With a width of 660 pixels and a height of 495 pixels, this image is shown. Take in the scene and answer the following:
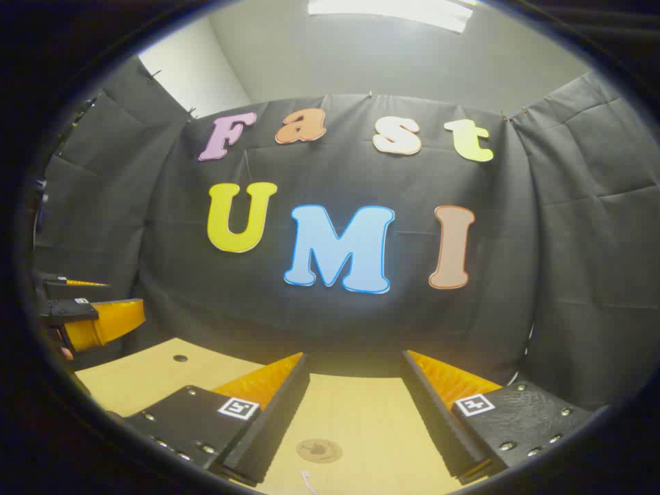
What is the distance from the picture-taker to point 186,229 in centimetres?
77.2

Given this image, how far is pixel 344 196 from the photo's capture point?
2.323 ft

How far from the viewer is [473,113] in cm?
69.3

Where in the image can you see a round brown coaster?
[319, 450]

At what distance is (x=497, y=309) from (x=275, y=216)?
2.812ft

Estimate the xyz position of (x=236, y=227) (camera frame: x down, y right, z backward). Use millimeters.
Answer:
(-81, -339, -750)

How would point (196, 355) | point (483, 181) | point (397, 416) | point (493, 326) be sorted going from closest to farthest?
point (397, 416)
point (196, 355)
point (493, 326)
point (483, 181)

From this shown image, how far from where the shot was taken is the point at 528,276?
1.853 ft

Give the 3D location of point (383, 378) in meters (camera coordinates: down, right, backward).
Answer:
(0.430, 0.142, -0.522)

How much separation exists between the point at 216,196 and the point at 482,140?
1129mm

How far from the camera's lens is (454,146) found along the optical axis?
2.223ft

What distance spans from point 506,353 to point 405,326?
459mm

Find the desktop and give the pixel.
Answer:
(142, 378)

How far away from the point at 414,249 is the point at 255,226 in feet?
1.75

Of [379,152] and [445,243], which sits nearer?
[445,243]

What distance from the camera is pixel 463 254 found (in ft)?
2.06

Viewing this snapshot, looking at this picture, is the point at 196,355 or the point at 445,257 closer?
the point at 196,355

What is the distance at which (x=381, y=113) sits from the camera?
2.456 feet

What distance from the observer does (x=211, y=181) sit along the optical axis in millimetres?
793
